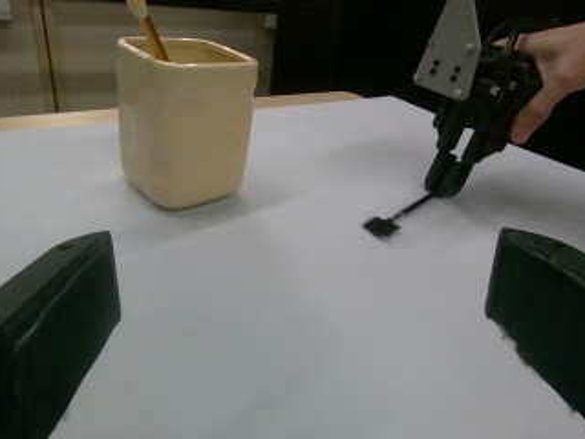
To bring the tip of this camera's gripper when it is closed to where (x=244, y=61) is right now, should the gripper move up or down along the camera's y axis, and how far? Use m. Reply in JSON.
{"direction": "up", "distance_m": 0.124}

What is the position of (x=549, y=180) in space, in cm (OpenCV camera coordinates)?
(30.6, -4.7, 49.5)

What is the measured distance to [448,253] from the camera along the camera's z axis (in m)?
0.32

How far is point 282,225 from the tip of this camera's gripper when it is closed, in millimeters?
198

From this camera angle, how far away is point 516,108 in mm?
343

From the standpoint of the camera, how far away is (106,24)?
132.1 cm

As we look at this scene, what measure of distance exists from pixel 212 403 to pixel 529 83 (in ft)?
1.09

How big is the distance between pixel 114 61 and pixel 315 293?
1.46m

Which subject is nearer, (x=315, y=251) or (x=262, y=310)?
(x=262, y=310)

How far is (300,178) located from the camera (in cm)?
38.7

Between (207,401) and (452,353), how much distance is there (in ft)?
0.46

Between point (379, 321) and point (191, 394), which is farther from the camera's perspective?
point (379, 321)

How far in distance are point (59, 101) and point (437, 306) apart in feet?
4.86

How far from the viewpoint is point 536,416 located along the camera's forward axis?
0.21 meters

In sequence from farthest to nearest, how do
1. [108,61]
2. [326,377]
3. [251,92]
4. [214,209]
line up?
1. [108,61]
2. [214,209]
3. [251,92]
4. [326,377]

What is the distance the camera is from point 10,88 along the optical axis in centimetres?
120.0

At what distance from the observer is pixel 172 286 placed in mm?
235

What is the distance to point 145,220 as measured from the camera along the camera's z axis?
28.4 centimetres

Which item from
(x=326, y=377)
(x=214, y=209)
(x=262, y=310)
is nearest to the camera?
(x=326, y=377)

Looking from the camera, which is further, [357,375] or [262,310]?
[262,310]

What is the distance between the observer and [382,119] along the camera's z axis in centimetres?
59.3

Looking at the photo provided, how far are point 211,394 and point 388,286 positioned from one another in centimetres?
14.2

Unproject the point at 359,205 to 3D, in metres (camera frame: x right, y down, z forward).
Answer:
(0.059, -0.012, 0.361)

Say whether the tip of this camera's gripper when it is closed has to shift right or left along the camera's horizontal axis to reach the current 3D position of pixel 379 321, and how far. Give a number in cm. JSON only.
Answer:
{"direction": "right", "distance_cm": 5.1}

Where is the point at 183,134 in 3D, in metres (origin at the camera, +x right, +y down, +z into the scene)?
(-0.074, -0.057, 0.262)

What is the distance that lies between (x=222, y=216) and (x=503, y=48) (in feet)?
0.87

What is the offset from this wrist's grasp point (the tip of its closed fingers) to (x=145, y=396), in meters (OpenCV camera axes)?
(-0.068, 0.072, 0.060)
